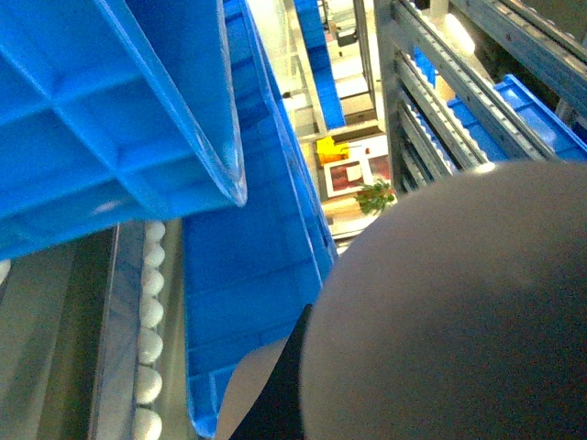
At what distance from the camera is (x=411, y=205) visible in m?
0.075

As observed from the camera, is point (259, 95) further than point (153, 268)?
Yes

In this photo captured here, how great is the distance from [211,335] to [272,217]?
0.496ft

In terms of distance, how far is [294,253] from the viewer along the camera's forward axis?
0.406 metres

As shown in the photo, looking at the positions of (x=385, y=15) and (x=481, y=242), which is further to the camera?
(x=385, y=15)

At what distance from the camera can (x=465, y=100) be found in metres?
0.700

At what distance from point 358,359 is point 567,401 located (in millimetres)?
30

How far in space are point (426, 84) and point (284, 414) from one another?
0.975 meters

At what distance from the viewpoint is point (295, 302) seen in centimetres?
37.3

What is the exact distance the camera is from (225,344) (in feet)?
1.195

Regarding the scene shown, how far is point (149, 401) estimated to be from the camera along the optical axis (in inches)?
12.02

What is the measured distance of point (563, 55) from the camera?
424mm

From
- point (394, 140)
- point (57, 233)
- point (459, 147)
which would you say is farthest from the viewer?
point (394, 140)

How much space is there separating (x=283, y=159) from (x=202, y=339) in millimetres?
255

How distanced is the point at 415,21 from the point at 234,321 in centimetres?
78.5

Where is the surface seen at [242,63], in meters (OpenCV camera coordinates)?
(-0.103, -0.286, 0.639)

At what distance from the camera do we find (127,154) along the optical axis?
0.114 metres

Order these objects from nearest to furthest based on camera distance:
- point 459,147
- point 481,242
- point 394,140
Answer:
point 481,242 < point 459,147 < point 394,140

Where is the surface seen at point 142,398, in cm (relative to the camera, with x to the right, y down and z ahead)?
(-12.9, 13.9, 29.5)

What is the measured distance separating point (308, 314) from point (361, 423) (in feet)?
0.125

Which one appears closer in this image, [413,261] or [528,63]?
[413,261]

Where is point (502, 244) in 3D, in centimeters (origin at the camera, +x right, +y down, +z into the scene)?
(3.3, 0.3, 6.1)

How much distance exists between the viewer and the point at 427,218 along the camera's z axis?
70mm
